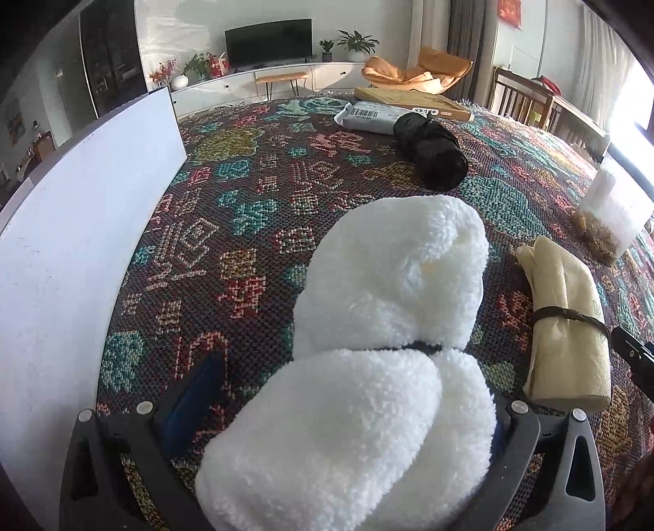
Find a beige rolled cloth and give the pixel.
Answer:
(568, 327)

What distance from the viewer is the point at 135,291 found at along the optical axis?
0.134 meters

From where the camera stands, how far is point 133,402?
0.092 metres

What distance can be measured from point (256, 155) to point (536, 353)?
0.288 meters

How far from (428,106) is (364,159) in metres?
0.230

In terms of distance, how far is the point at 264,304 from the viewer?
0.130m

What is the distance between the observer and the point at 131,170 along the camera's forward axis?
5.46 inches

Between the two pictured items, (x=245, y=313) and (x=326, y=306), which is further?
(x=245, y=313)

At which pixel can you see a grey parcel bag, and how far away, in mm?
[368,117], 250 mm

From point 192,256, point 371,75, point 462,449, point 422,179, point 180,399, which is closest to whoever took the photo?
point 462,449

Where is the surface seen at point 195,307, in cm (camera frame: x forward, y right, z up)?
(12.9, -7.7, -1.5)

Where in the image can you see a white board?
(74, 253)

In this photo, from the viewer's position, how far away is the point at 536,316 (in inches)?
4.28

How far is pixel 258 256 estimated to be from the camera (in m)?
0.150

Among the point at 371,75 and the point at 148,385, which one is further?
the point at 371,75

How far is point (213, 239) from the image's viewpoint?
0.159 metres

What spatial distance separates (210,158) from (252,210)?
0.433 ft

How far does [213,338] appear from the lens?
0.118 m

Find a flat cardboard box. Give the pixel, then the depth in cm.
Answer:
(413,102), 31.8 cm

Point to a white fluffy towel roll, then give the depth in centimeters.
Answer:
(388, 327), 7.4 centimeters

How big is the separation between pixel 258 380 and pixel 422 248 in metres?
0.089

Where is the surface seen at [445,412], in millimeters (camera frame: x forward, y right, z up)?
(56, 31, -36)
